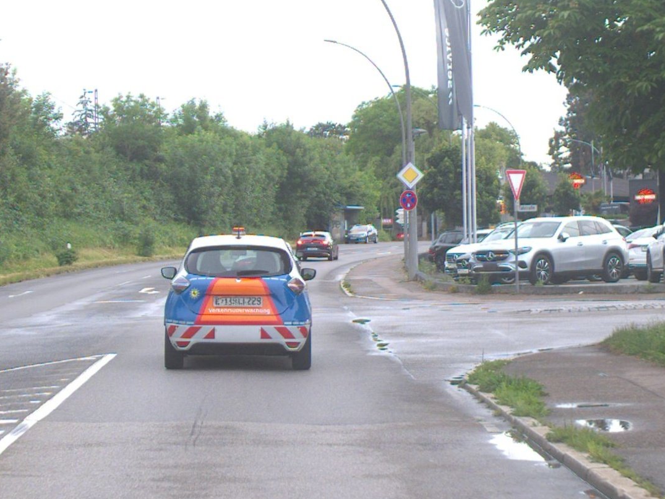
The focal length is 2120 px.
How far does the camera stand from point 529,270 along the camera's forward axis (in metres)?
50.1

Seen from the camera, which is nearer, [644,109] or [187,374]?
[187,374]

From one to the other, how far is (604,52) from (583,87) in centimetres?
49

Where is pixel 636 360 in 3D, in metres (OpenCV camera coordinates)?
(3.32, 1.21, 23.31)

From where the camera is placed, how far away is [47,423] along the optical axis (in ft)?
55.6

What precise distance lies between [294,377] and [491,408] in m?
4.46

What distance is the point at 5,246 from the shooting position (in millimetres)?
73805

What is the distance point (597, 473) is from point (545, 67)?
1410 centimetres

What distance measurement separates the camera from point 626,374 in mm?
21183

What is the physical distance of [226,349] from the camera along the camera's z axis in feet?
77.2

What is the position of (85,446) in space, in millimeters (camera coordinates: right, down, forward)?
(-1785, 1407, 15250)

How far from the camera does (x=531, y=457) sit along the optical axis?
14.7m

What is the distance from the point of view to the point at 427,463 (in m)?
14.2

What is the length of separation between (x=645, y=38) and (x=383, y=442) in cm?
1202

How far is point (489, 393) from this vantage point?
20043 mm

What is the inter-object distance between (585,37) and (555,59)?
0.45m

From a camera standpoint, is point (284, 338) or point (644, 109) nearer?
point (284, 338)

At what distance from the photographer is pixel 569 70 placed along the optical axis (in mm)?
30451

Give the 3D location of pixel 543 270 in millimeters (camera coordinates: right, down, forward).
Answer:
(4967, 480, 50118)

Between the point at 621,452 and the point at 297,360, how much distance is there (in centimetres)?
1203

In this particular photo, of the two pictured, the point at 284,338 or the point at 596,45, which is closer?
the point at 284,338
